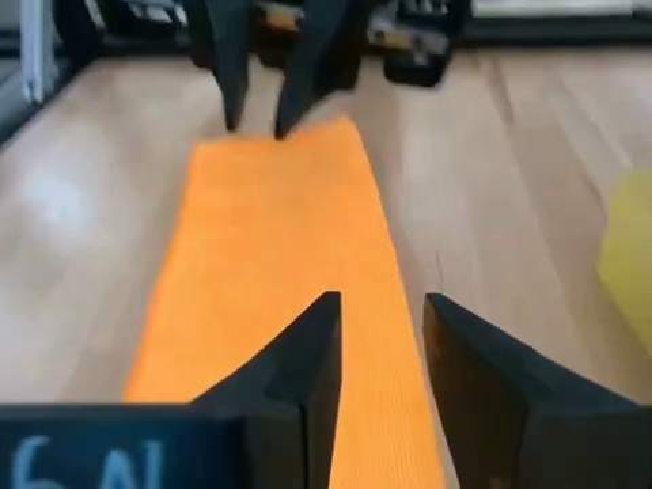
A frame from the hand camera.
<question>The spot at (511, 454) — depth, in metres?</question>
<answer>0.062m</answer>
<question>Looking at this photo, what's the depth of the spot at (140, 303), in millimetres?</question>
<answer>282mm</answer>
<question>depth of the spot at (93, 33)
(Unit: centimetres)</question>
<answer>53.1cm</answer>
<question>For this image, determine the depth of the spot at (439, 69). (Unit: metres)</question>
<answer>0.246m</answer>
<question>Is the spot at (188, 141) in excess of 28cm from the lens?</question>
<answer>Yes</answer>
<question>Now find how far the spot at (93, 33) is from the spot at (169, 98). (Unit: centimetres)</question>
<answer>15.5cm</answer>
